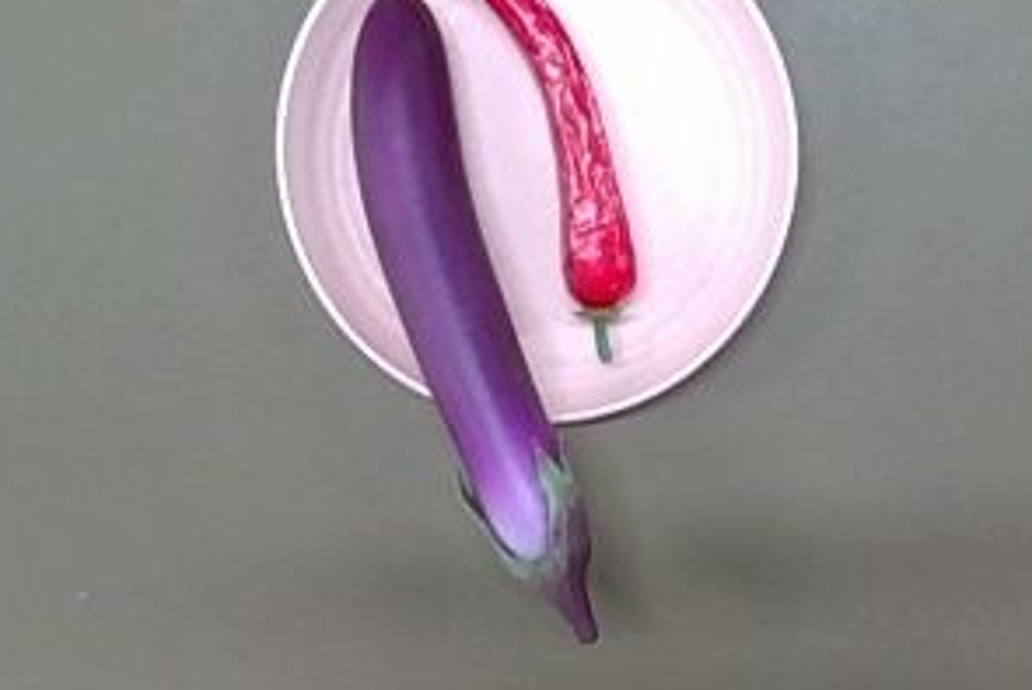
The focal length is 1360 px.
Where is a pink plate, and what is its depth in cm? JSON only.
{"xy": [673, 36], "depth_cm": 51.5}
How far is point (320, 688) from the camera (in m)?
0.587
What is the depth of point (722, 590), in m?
0.566
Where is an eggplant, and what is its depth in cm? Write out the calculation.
Pixel: (516, 485)
Edges: (368, 8), (544, 592)
Apparent size = sqrt((544 - 368)^2 + (592 - 8)^2) = 610 px
Physical size: about 22.1 cm
Distance = focal length * physical size / apparent size = 1360 * 22.1 / 610 = 49.3 cm
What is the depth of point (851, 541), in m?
0.558
